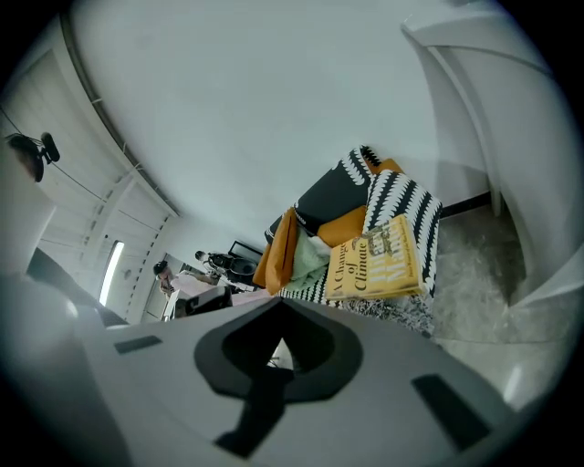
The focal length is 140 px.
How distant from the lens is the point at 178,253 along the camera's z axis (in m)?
2.847

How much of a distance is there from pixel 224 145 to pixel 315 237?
0.757m

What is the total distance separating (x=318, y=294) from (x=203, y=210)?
2111 millimetres

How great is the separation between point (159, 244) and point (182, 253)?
24.38 inches

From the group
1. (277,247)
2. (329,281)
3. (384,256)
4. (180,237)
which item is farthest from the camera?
(180,237)

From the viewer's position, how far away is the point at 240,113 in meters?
0.481

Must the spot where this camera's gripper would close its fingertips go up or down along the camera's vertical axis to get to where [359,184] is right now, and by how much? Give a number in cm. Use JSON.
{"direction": "up", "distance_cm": 24.9}

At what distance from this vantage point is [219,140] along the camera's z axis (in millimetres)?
667

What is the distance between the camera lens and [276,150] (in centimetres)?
61.6

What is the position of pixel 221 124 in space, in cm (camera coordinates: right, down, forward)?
(-32.9, -55.4, 56.0)

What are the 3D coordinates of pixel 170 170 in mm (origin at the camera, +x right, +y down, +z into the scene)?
(-1268, -691, 1175)

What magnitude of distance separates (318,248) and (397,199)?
439 millimetres

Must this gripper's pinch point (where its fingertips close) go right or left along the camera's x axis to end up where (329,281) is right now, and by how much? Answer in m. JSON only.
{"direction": "right", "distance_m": 0.128}

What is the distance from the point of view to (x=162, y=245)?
8.794 feet

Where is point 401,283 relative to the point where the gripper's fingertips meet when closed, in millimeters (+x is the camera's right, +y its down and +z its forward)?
(203, 32, 79)

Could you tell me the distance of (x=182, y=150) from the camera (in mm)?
835

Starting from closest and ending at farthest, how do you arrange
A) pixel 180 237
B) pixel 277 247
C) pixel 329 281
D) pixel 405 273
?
pixel 405 273 < pixel 329 281 < pixel 277 247 < pixel 180 237

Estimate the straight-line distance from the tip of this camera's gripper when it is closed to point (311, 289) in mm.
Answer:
726

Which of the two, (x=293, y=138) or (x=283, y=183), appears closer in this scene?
(x=293, y=138)

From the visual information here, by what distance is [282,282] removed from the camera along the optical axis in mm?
692

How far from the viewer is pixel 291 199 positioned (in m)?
0.937

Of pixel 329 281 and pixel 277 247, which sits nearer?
pixel 329 281

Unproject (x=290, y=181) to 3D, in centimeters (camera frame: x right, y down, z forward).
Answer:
(2.8, -30.1, 78.5)

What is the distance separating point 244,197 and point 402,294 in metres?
1.197

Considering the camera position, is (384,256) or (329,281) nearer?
(384,256)

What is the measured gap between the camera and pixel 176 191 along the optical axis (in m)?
1.668

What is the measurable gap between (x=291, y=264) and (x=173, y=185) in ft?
6.307
